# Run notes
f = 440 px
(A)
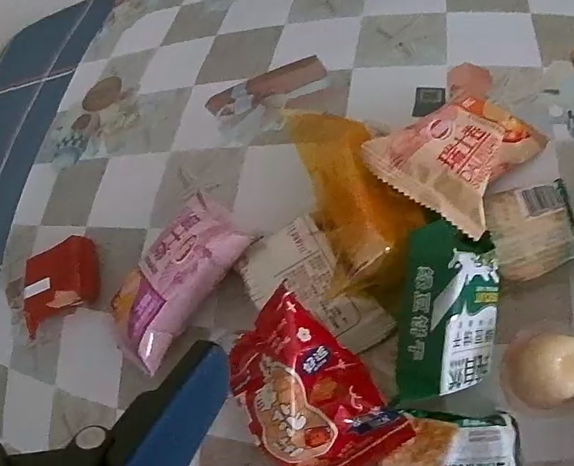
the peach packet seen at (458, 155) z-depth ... 7.3 in.
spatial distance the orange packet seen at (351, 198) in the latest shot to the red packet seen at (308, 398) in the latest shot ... 3.7 in.
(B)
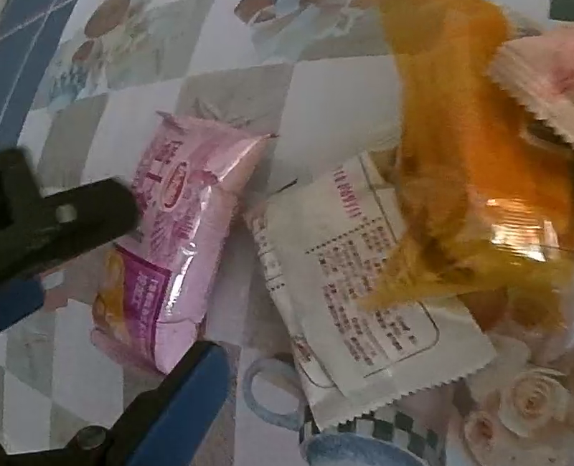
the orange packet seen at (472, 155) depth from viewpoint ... 3.9 in.
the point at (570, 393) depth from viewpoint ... 4.3 in.
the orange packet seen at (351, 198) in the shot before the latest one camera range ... 8.2 in.
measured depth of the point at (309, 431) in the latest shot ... 5.8 in.
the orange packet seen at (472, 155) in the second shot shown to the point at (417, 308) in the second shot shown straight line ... 1.9 in.
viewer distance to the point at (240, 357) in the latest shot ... 6.6 in.
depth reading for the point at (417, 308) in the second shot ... 4.9 in.
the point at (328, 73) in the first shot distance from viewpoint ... 11.9 in.
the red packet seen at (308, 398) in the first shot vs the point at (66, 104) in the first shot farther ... The point at (66, 104) in the first shot.
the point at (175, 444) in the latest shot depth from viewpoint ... 3.3 in.
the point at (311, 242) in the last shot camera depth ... 5.6 in.
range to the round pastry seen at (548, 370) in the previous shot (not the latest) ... 6.1 in.
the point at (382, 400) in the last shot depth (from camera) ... 5.4 in.
